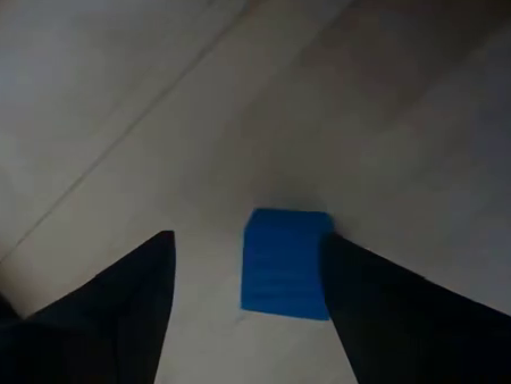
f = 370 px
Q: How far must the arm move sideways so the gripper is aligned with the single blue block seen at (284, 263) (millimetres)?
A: 11 mm right
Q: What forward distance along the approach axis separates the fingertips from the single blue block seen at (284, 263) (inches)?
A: 0.3 in
